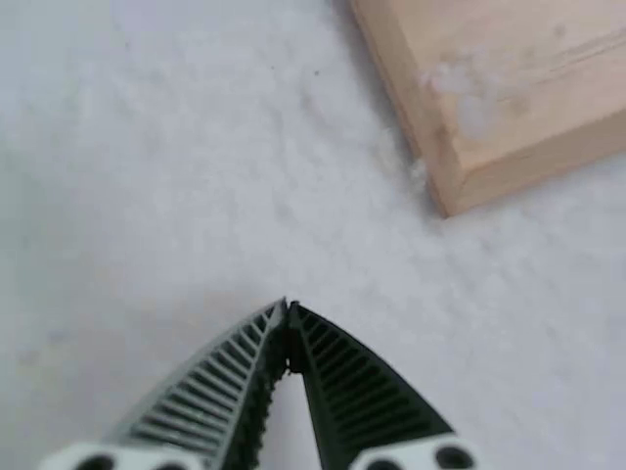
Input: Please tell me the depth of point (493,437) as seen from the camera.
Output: It's 126 millimeters away.
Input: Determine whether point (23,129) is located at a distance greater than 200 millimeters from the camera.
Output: no
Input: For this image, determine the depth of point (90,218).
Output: Around 148 millimeters.
